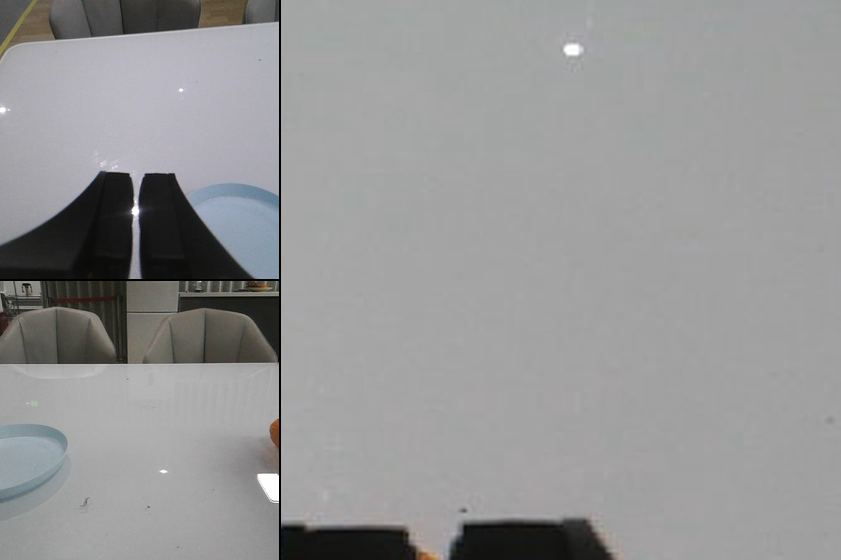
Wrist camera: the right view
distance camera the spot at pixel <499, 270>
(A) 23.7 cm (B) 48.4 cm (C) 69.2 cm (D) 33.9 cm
B
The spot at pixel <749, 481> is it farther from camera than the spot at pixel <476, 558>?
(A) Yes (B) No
A
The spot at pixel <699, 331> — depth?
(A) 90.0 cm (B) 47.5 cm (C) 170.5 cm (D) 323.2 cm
B
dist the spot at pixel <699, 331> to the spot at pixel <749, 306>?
2.4 cm
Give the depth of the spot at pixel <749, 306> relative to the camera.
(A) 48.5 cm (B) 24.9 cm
A
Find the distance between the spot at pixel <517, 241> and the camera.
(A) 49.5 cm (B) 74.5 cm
A
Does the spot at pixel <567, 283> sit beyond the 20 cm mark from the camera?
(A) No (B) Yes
B
